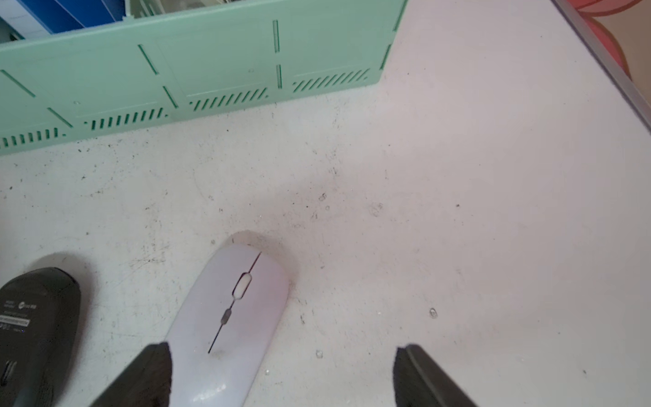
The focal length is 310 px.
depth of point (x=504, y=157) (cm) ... 25.2
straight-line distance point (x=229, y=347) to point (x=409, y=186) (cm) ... 16.0
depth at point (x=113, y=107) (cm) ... 20.3
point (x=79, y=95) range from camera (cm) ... 18.5
